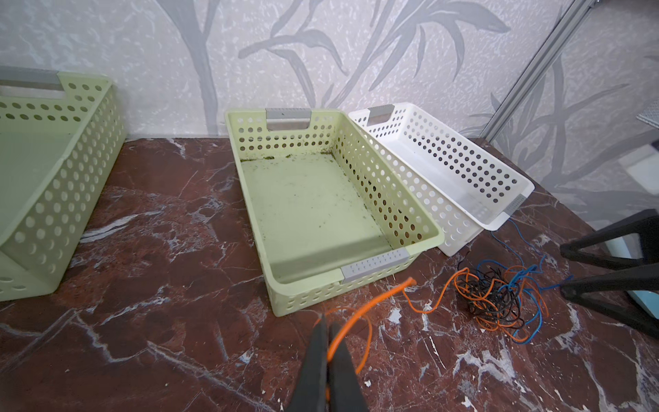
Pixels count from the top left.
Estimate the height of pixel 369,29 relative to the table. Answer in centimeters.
19.0 cm.
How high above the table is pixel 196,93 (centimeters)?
5.6 cm.
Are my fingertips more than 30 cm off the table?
No.
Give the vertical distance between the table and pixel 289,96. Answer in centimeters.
6.2 cm.
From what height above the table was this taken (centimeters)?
27.0 cm.
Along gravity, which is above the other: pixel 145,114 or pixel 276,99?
Pixel 276,99.
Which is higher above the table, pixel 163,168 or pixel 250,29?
Pixel 250,29.
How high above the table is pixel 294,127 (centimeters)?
5.5 cm.
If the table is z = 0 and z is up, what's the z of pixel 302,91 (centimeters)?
7.3 cm.
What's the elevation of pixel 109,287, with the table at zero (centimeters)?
0.0 cm.
